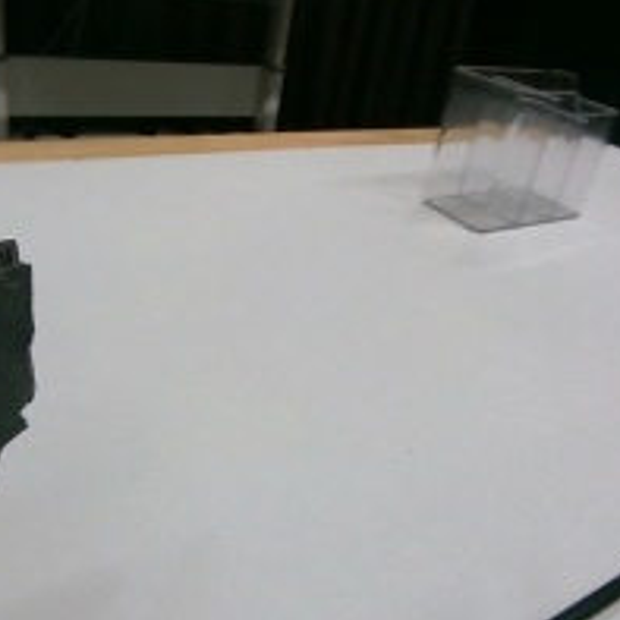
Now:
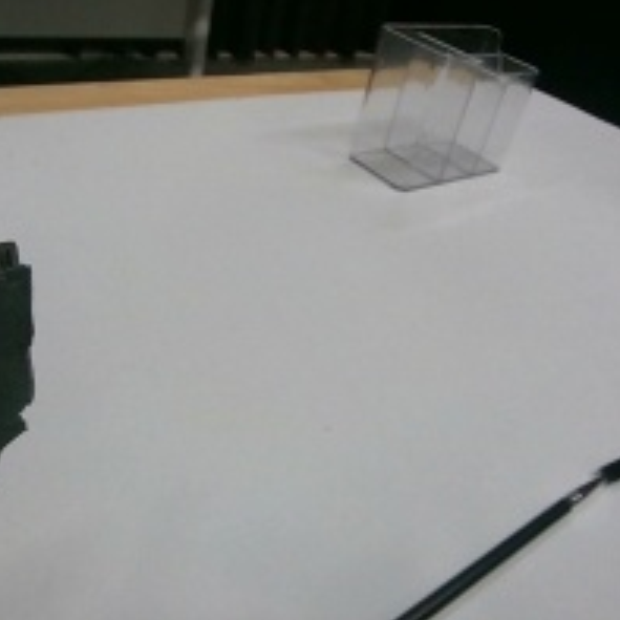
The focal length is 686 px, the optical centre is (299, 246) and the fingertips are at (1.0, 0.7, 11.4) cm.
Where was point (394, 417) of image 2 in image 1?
[481, 443]
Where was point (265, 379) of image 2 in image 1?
[340, 402]
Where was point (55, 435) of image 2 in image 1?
[120, 450]
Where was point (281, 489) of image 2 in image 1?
[360, 510]
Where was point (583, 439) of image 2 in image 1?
out of view
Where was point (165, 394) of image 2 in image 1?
[234, 414]
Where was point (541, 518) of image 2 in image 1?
out of view
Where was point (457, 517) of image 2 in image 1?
[559, 550]
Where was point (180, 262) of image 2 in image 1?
[253, 291]
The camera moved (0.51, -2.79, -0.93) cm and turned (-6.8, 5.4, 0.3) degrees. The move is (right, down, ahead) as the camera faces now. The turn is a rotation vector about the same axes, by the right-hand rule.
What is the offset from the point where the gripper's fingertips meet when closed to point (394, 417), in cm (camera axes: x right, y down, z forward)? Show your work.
Same point in image 1: (481, 443)
Lens distortion: small
Without the rotation = (481, 443) rotated by (6.8, -5.4, -0.3) degrees = (410, 354)
Shift in y = 354 - 417 = -63 px
Pixels from centre = 354 - 246 = 108 px
Depth = (focal length * move down - pixels from centre * move ahead) / shift = (686 * (-2.79) - 108 * (-0.93)) / (-63) = (-1913.94 - (-100.44)) / (-63) = -1813.5 / (-63) = 28.8 cm
Right of the camera = (x - centre x) * depth / focal length = (394 - 299) * 28.8 / 686 = 4.0 cm
Down from the camera = (y - centre y) * depth / focal length = (417 - 246) * 28.8 / 686 = 7.2 cm
Offset = (right, down, depth) - fingertips = (4.0, 7.2, 28.8) - (1.0, 0.7, 11.4) = (3.0, 6.5, 17.4) cm
Would the fingertips close on that exact spot? no
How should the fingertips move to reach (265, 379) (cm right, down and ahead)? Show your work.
Same point in image 1: (340, 402)
Lens distortion: small
Without the rotation = (340, 402) rotated by (6.8, -5.4, -0.3) degrees = (276, 318)
Shift in y = 318 - 379 = -61 px
Pixels from centre = 318 - 246 = 72 px
Depth = (focal length * move down - pixels from centre * move ahead) / shift = (686 * (-2.79) - 72 * (-0.93)) / (-61) = (-1913.94 - (-66.96)) / (-61) = -1846.98 / (-61) = 30.3 cm
Right of the camera = (x - centre x) * depth / focal length = (265 - 299) * 30.3 / 686 = -1.5 cm
Down from the camera = (y - centre y) * depth / focal length = (379 - 246) * 30.3 / 686 = 5.9 cm
Offset = (right, down, depth) - fingertips = (-1.5, 5.9, 30.3) - (1.0, 0.7, 11.4) = (-2.5, 5.2, 18.9) cm
Would the fingertips close on that exact spot? no
